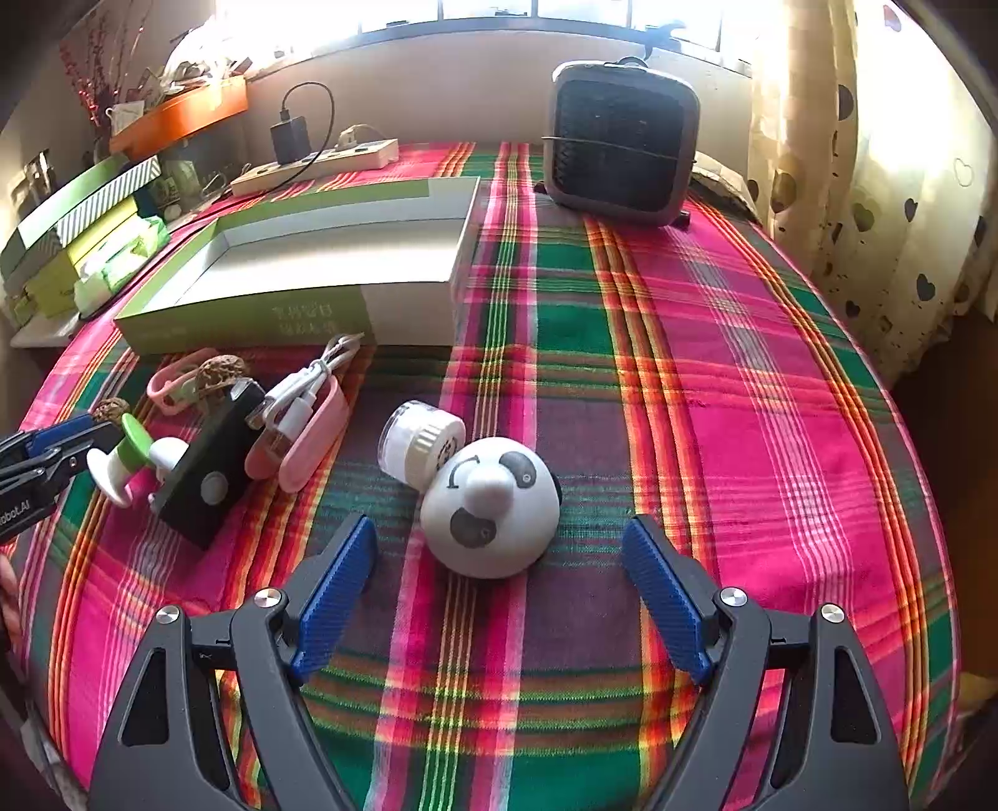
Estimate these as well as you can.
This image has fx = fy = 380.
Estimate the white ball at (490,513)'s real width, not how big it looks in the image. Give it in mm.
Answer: 43mm.
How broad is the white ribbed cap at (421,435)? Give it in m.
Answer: 0.022m.
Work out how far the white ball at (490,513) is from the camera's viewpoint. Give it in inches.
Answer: 4.1in.
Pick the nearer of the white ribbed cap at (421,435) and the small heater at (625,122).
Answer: The white ribbed cap.
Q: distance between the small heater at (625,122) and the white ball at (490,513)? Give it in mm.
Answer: 273mm.
